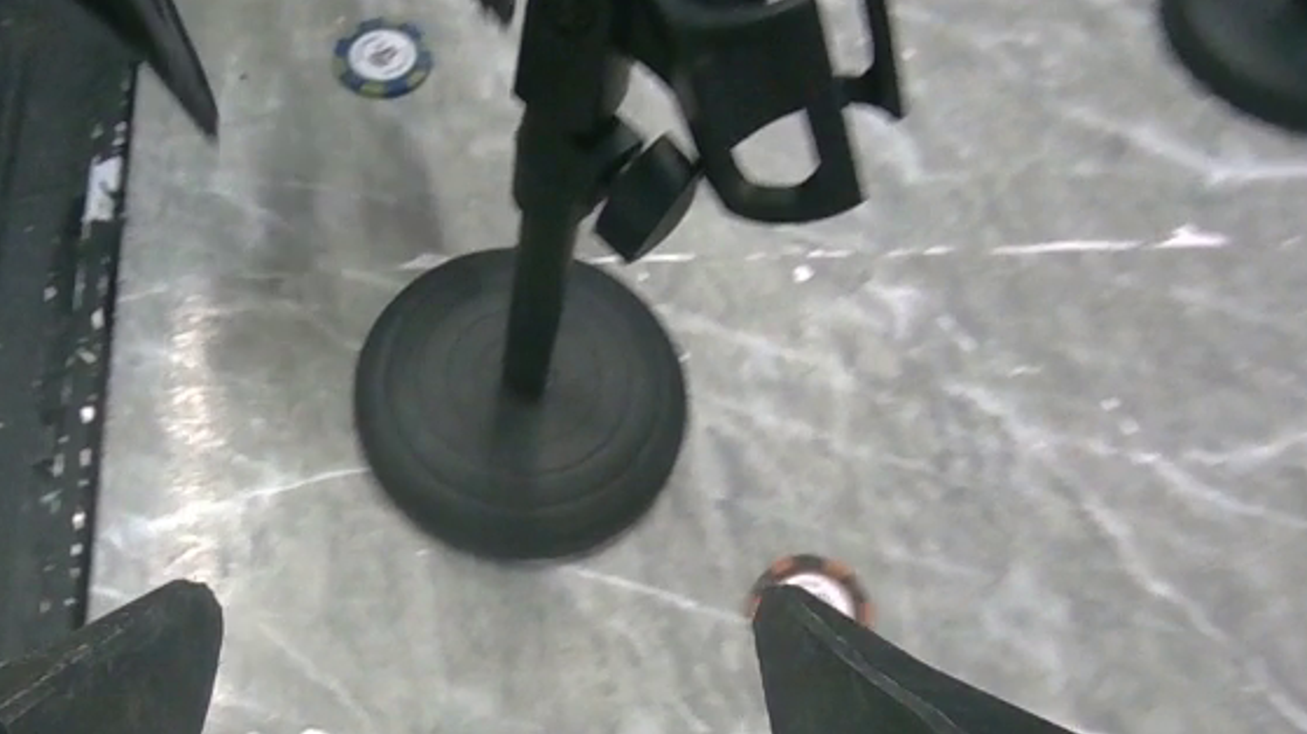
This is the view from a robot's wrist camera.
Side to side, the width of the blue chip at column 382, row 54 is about 4.0 centimeters.
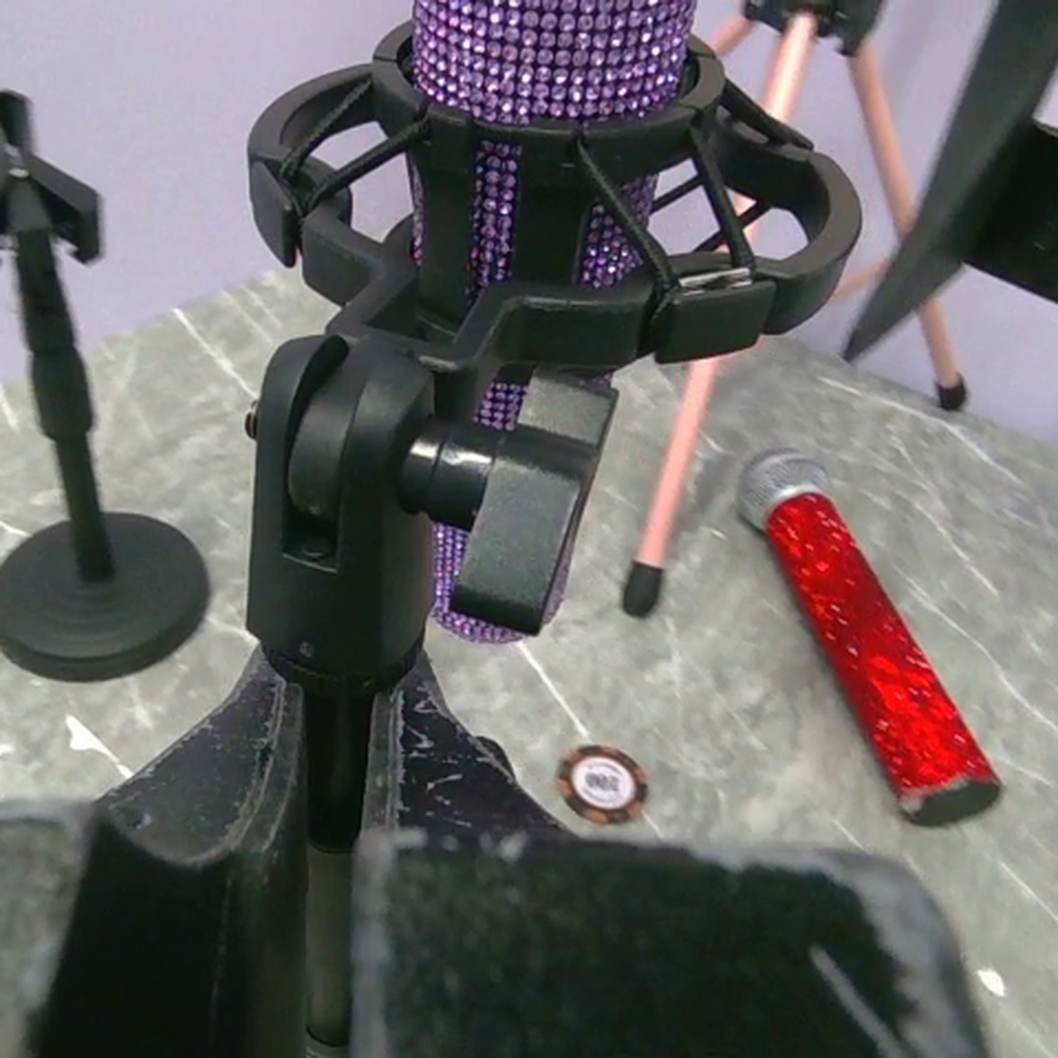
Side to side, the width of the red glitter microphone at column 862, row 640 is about 4.0 centimeters.
